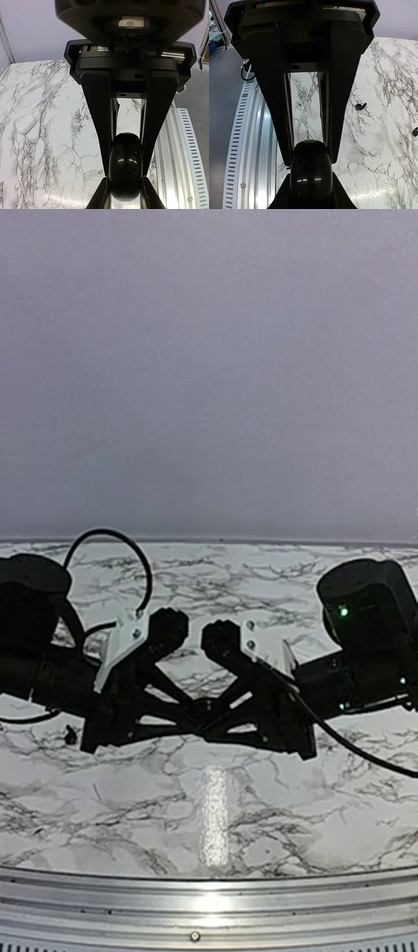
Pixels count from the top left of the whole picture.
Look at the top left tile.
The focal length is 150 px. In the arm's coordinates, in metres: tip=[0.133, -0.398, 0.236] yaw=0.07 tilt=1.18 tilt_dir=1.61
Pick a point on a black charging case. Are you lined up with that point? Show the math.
Black charging case: at (125, 163)
Where the gripper would land, going straight down: (119, 207)
Offset right in the image: about -0.001 m
Offset up in the image: about 0.009 m
Image right, in the arm's axes = (cos(yaw), sin(yaw)) = (cos(0.07), sin(0.07)) = (0.998, 0.070)
Image up, in the arm's axes = (-sin(yaw), cos(yaw)) = (-0.070, 0.998)
Move = offset right * image right + offset up * image up = -0.001 * (0.998, 0.070) + 0.009 * (-0.070, 0.998) = (-0.002, 0.009) m
Goal = tip + move = (0.133, -0.398) + (-0.002, 0.009) = (0.131, -0.389) m
Length of the move = sqrt((-0.002)^2 + 0.009^2) = 0.009 m
Lined up (within 0.02 m)? 0.009 < 0.02, so yes
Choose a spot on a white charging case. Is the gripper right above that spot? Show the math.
White charging case: at (27, 123)
Where the gripper would land, going straight down: (119, 207)
Offset right in the image: about -0.266 m
Offset up in the image: about 0.186 m
Image right, in the arm's axes = (cos(yaw), sin(yaw)) = (cos(0.07), sin(0.07)) = (0.998, 0.070)
Image up, in the arm's axes = (-sin(yaw), cos(yaw)) = (-0.070, 0.998)
Move = offset right * image right + offset up * image up = -0.266 * (0.998, 0.070) + 0.186 * (-0.070, 0.998) = (-0.278, 0.167) m
Goal = tip + move = (0.133, -0.398) + (-0.278, 0.167) = (-0.145, -0.231) m
Length of the move = sqrt((-0.278)^2 + 0.167^2) = 0.324 m
Lined up (within 0.02 m)? 0.324 >= 0.02, so no
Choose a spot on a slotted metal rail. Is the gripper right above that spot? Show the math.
Slotted metal rail: at (187, 148)
Where the gripper would land, going straight down: (119, 207)
Offset right in the image: about 0.178 m
Offset up in the image: about 0.139 m
Image right, in the arm's axes = (cos(yaw), sin(yaw)) = (cos(0.07), sin(0.07)) = (0.998, 0.070)
Image up, in the arm's axes = (-sin(yaw), cos(yaw)) = (-0.070, 0.998)
Move = offset right * image right + offset up * image up = 0.178 * (0.998, 0.070) + 0.139 * (-0.070, 0.998) = (0.168, 0.151) m
Goal = tip + move = (0.133, -0.398) + (0.168, 0.151) = (0.301, -0.247) m
Length of the move = sqrt(0.168^2 + 0.151^2) = 0.226 m
Lined up (within 0.02 m)? 0.226 >= 0.02, so no
